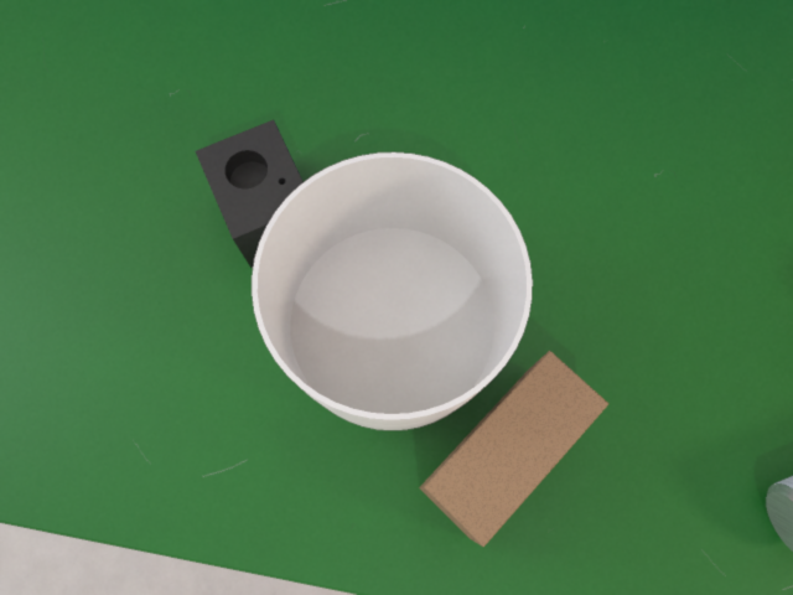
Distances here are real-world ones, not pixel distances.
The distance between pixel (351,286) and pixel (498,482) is 18 cm.
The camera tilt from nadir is 16°.
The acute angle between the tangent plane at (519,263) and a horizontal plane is 87°.
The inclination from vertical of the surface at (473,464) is 90°.
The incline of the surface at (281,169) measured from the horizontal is 0°.
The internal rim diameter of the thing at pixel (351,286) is 16 cm.
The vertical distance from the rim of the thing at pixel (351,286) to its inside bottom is 10 cm.
